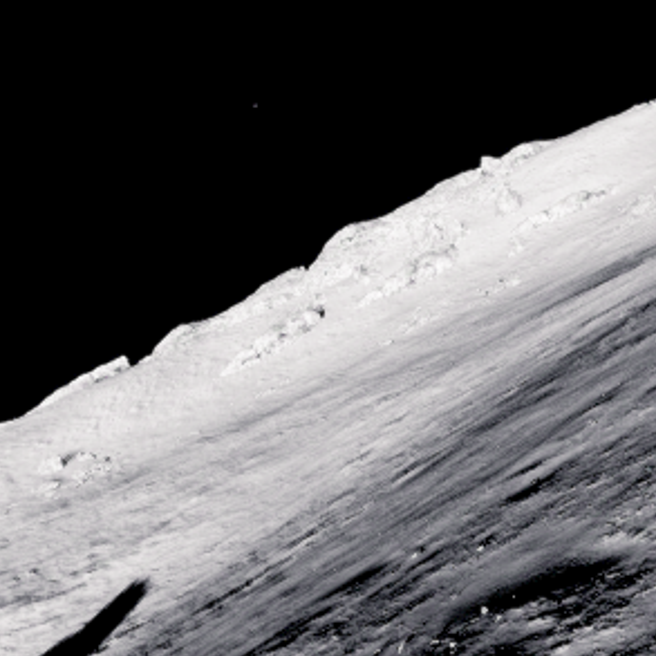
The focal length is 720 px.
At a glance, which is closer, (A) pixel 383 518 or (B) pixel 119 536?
(A) pixel 383 518

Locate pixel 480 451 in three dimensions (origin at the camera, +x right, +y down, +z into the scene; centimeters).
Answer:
(283, 230, 1278)

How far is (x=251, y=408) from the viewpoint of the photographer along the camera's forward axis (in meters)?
64.8

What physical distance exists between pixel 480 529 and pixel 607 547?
8.81 feet

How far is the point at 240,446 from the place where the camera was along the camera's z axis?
4866 cm

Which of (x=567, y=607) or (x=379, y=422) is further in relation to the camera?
(x=379, y=422)

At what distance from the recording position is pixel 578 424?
29.1 feet

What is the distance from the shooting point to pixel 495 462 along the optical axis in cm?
1050

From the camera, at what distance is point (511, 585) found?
176 inches

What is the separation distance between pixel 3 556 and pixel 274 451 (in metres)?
21.1

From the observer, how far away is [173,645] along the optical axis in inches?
637

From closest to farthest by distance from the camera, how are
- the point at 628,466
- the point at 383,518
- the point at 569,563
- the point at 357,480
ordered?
1. the point at 569,563
2. the point at 628,466
3. the point at 383,518
4. the point at 357,480

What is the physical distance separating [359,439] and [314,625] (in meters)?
25.6

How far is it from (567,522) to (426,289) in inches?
2668

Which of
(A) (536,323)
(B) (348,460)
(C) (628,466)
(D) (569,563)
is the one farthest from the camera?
(A) (536,323)

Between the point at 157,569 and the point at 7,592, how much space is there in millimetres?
12952

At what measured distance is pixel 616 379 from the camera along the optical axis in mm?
10520

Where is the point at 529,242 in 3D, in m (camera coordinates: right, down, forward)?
(19.81, -8.06, 68.43)

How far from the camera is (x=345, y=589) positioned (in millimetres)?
7802

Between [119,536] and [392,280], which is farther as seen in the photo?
[392,280]

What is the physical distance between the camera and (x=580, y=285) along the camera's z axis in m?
41.5

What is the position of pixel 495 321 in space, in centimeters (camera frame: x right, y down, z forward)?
(1140, -31, 4706)

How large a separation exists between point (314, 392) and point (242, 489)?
21.1 meters
